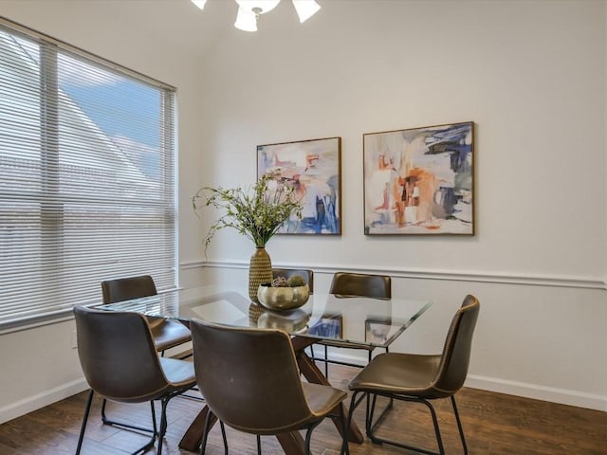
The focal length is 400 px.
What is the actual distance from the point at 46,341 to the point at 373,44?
3326mm

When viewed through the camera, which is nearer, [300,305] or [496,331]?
[300,305]

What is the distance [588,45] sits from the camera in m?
2.66

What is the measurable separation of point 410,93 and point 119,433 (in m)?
3.10

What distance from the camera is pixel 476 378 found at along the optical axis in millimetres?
3018

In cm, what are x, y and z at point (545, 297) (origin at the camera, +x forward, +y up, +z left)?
(280, -48, -169)

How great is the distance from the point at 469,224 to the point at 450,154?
537mm

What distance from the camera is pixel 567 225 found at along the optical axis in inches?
107

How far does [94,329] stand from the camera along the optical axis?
180 cm

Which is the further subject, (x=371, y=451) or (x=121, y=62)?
(x=121, y=62)

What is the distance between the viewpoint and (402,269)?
3.25 meters

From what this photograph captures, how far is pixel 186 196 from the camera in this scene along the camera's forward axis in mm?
3979

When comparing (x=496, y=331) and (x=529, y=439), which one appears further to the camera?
(x=496, y=331)

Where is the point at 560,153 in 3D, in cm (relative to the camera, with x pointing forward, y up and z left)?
(274, 51, -174)

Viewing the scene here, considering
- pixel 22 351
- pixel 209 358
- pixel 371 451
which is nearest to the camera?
pixel 209 358

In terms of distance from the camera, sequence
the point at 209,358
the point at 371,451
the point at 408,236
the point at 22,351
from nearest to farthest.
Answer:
the point at 209,358 → the point at 371,451 → the point at 22,351 → the point at 408,236

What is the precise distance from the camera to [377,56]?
3.31 m

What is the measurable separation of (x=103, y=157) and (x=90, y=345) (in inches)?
72.3

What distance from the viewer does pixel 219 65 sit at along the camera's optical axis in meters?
4.05

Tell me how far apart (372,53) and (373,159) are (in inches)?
34.8

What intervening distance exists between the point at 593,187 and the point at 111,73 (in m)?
3.66

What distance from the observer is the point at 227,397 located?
1548 mm

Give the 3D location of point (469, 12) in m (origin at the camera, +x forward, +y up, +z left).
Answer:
(2.99, 1.59, -1.23)
